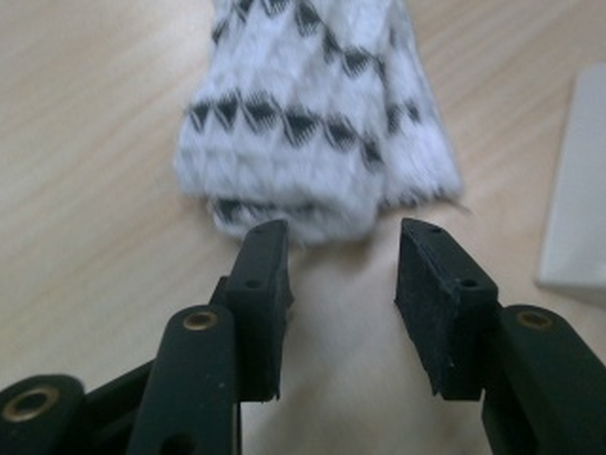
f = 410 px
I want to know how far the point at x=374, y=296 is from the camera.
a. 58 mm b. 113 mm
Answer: b.
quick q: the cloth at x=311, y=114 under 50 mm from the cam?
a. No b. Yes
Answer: a.
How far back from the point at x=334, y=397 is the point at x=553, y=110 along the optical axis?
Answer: 30 mm.
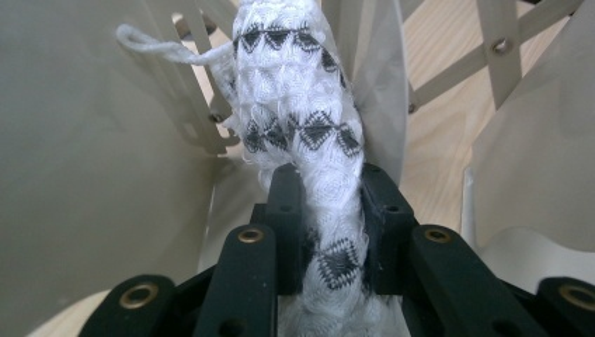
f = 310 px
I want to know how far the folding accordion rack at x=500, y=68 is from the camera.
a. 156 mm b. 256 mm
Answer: a.
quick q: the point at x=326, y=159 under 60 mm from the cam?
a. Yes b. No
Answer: b.
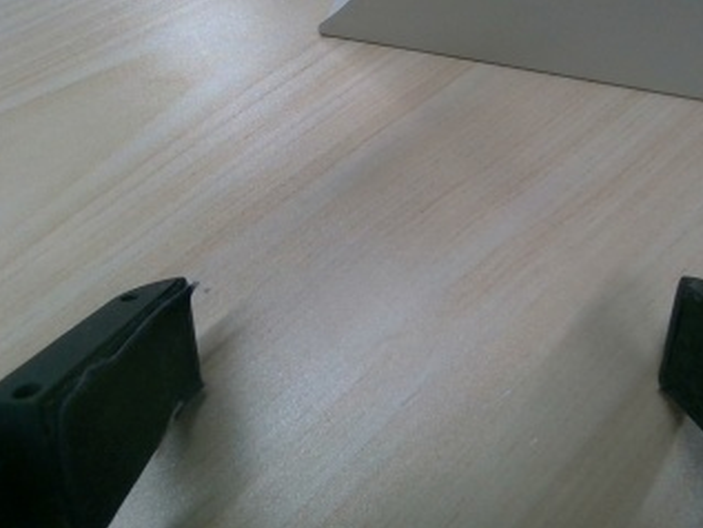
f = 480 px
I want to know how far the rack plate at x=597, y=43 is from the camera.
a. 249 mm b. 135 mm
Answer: b.
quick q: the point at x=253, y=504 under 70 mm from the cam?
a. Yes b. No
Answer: b.
